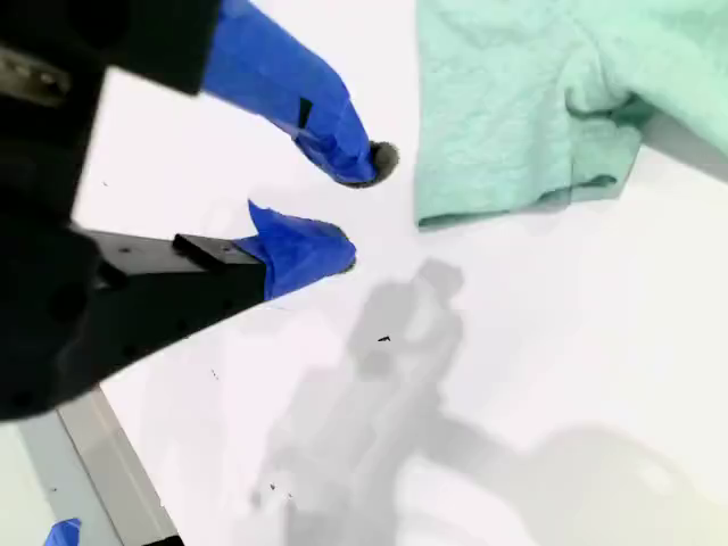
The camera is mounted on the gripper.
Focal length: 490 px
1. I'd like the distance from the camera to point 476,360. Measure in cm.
Looks like 15.6 cm.
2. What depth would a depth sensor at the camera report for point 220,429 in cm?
Roughly 21.7 cm.
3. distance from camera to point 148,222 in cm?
It's about 29.9 cm away.
